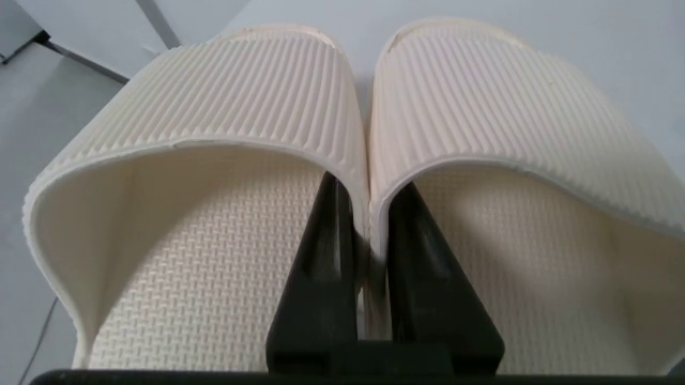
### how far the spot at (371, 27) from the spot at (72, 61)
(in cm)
198.0 cm.

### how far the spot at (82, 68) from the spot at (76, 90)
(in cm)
12.9 cm.

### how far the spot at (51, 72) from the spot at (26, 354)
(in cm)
127.8 cm.

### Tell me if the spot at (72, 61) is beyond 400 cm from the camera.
No.

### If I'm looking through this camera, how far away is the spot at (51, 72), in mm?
1674 mm.

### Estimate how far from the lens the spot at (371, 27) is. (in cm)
28.1 cm.

